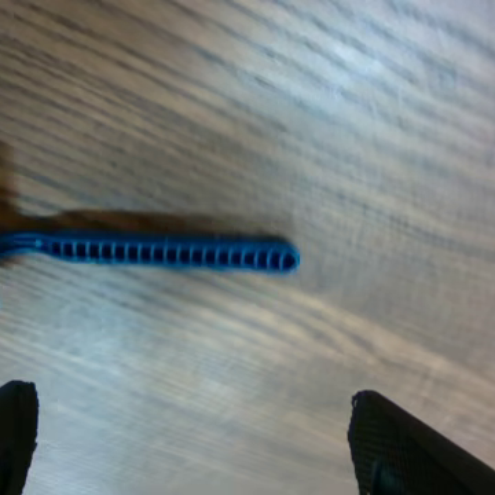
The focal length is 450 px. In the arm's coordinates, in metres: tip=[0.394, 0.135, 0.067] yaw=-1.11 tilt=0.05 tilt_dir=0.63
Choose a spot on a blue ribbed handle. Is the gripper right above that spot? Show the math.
Blue ribbed handle: at (172, 252)
Spot straight below the gripper: (191, 265)
Offset right in the image ≈ -0.007 m
Offset up in the image ≈ 0.004 m
Image right, in the arm's axes = (cos(yaw), sin(yaw)) = (cos(-1.11), sin(-1.11)) = (0.445, -0.896)
Image up, in the arm's axes = (-sin(yaw), cos(yaw)) = (0.896, 0.445)
Move = offset right × image right + offset up × image up = -0.007 × (0.445, -0.896) + 0.004 × (0.896, 0.445) = (0.000, 0.008) m
New position = tip + move = (0.394, 0.135) + (0.000, 0.008) = (0.394, 0.143) m
Length of the move = √(0.000² + 0.008²) = 0.008 m
Lined up (within 0.02 m)? 0.008 < 0.02, so yes
